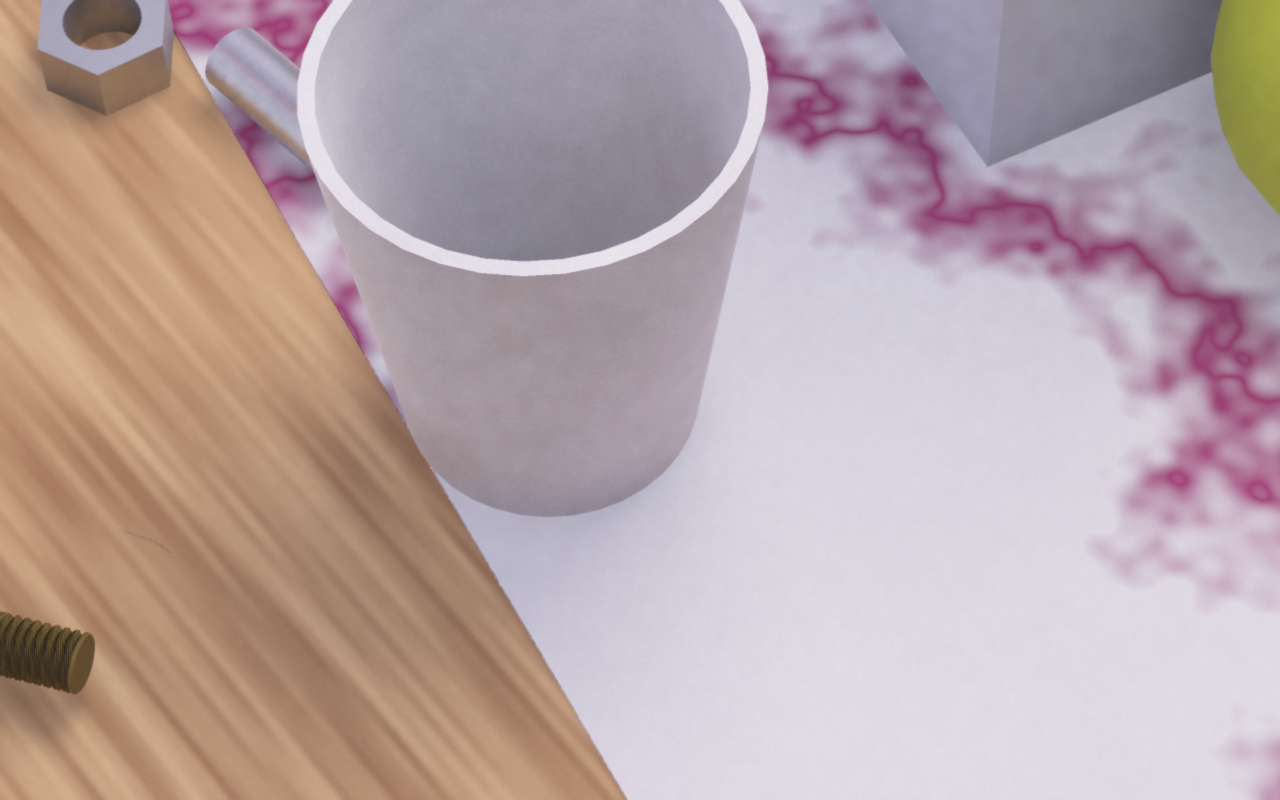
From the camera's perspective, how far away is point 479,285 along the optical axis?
62.3 centimetres

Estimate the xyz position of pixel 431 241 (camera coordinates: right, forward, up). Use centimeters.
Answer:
(-4.0, 70.7, 3.0)

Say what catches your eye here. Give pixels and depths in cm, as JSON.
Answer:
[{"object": "nut", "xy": [108, 68], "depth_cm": 75.1}, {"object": "cup", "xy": [539, 181], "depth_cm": 71.0}]

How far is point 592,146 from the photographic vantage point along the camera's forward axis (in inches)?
27.63

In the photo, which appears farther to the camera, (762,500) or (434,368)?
(762,500)

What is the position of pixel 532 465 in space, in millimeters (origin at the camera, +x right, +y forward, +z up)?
(-20, 683, -12)

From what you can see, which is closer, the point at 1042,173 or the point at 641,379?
the point at 641,379

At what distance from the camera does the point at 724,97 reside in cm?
66.2

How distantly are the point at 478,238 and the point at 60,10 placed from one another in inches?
4.32

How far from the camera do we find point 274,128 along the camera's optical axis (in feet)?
2.447

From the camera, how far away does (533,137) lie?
0.702 m

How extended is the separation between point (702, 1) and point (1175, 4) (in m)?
0.124

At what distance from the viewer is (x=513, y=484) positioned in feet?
2.267

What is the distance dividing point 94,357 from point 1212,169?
0.228 m

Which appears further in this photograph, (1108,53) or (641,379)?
(1108,53)

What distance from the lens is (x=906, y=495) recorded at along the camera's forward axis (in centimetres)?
70.4

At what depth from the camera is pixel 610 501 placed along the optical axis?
2.303 ft

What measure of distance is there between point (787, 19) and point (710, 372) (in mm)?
92
